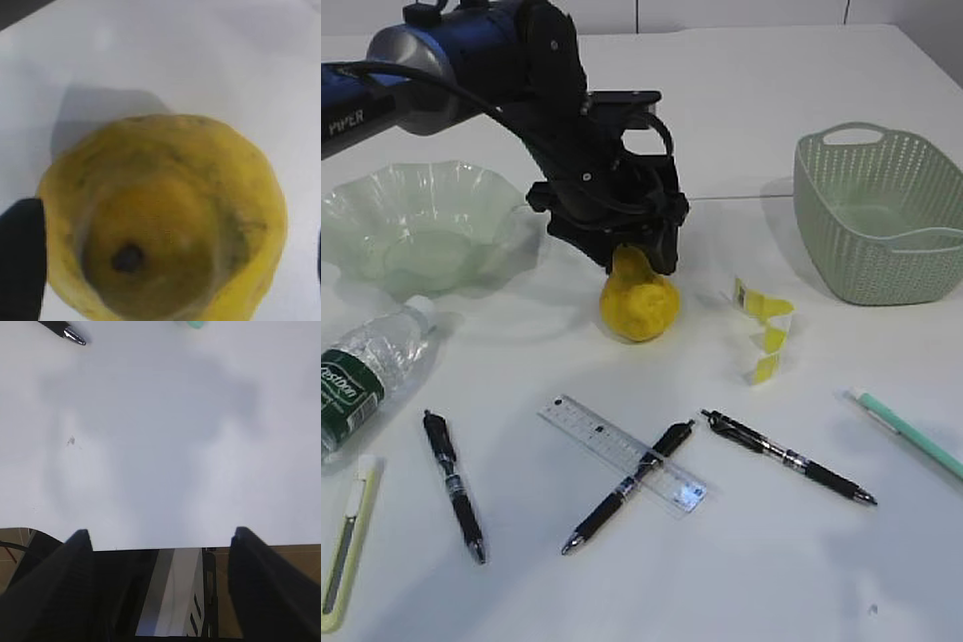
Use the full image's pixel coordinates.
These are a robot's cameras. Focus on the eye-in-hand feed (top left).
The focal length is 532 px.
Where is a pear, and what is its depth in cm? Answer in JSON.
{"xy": [168, 232], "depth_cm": 10.8}
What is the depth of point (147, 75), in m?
0.19
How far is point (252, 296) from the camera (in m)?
0.14
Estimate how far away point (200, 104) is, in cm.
19.6
